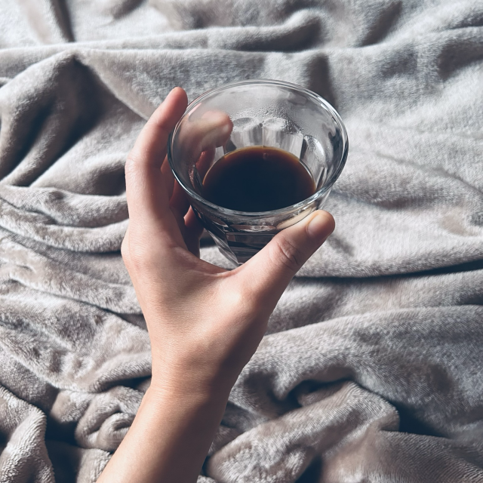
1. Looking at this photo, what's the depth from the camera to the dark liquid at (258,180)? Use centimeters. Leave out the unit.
31.7
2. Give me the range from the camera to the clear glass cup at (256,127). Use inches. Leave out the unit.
13.5
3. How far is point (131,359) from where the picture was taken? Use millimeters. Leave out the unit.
347
